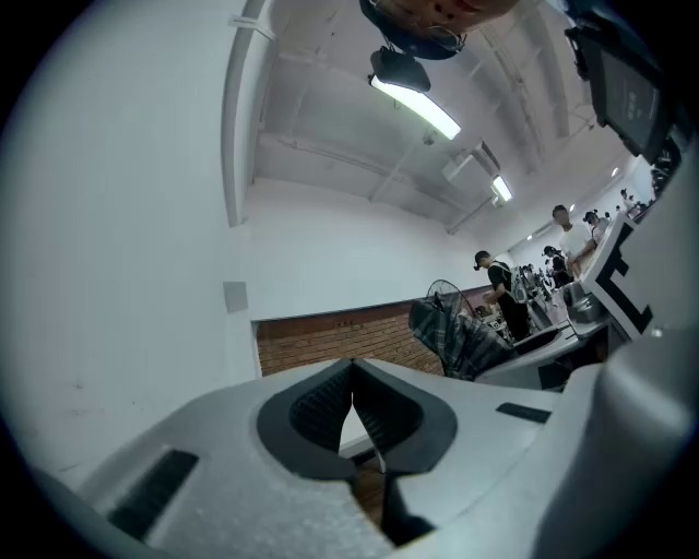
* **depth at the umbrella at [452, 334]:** 0.144 metres
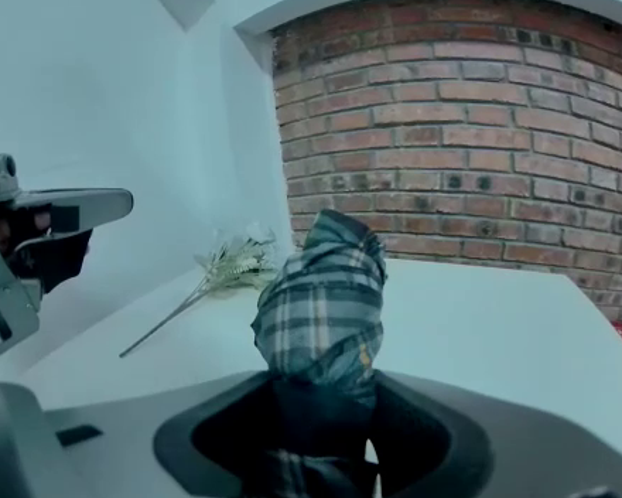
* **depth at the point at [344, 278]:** 0.096 metres
